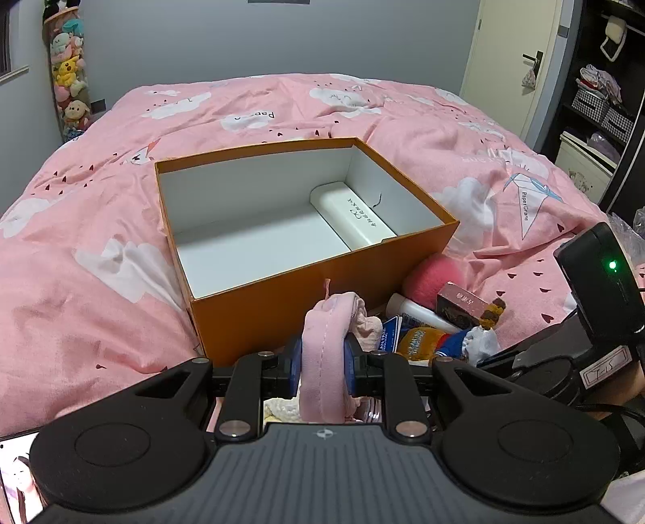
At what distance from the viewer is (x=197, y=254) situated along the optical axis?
0.365m

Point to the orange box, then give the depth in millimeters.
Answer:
(323, 278), 249 millimeters

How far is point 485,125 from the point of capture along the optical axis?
3.435ft

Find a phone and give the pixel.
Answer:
(18, 476)

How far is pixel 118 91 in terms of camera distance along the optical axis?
148.3 cm

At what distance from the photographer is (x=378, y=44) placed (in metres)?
1.801

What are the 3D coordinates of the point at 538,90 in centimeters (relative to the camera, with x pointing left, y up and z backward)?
(-154.5, 129.4, -146.3)

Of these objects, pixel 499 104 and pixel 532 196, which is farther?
pixel 499 104

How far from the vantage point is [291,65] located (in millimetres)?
1798

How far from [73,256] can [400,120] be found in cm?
60.3

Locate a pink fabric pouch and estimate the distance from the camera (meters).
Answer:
(325, 359), 0.133 meters

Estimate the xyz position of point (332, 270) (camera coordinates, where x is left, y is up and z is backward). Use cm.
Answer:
(-0.7, -0.1, -24.8)

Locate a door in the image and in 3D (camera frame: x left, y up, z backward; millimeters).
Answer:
(512,69), at (-1466, 1562, -1603)

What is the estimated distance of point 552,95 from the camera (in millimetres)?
1381

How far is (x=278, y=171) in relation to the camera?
0.401 m

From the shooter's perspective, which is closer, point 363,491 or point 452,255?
point 363,491

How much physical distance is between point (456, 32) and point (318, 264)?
2.774m

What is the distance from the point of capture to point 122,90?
4.884 feet

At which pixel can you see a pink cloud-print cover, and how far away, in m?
(101, 250), 0.299 m

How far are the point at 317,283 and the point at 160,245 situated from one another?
0.734 feet

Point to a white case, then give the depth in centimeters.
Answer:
(353, 218), 42.8 centimeters

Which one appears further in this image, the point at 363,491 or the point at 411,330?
the point at 411,330

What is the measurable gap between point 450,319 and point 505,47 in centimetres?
257.3
